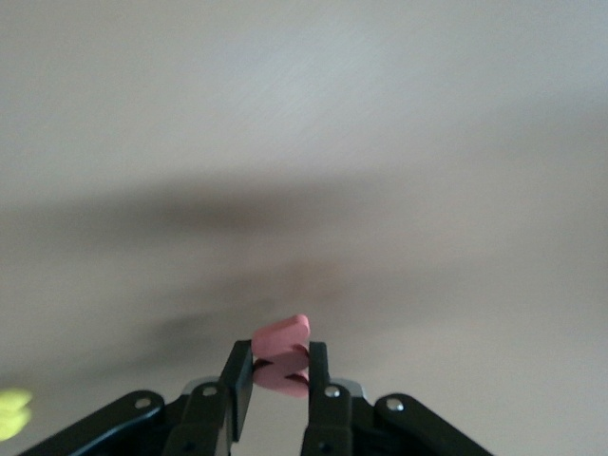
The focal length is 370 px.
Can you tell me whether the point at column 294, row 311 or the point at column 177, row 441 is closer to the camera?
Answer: point at column 177, row 441
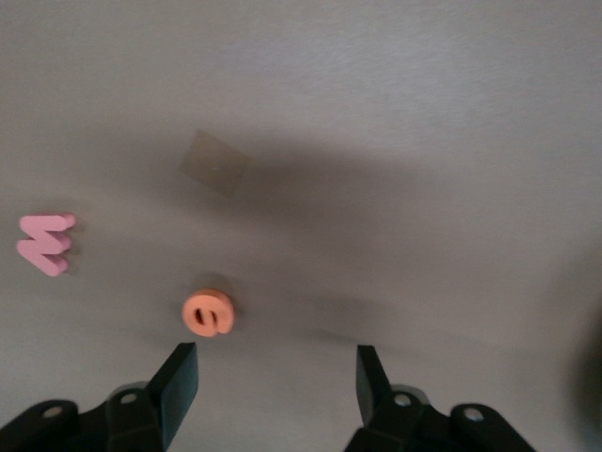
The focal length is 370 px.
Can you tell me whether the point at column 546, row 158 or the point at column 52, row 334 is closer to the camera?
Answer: point at column 546, row 158
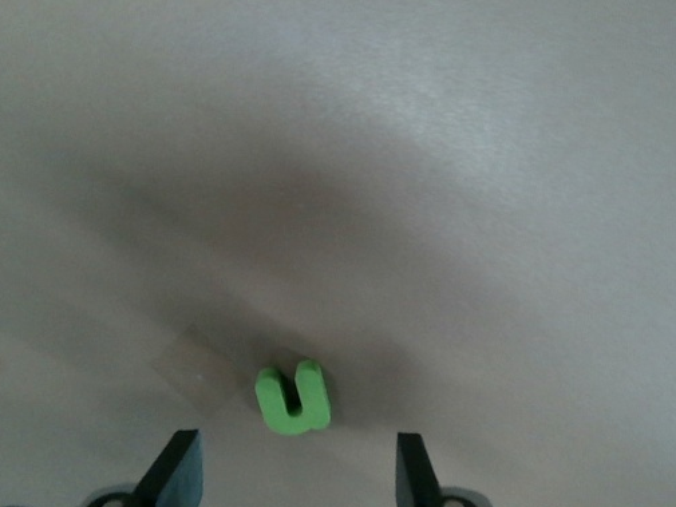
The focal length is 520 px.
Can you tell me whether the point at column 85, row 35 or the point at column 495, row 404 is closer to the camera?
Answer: point at column 85, row 35
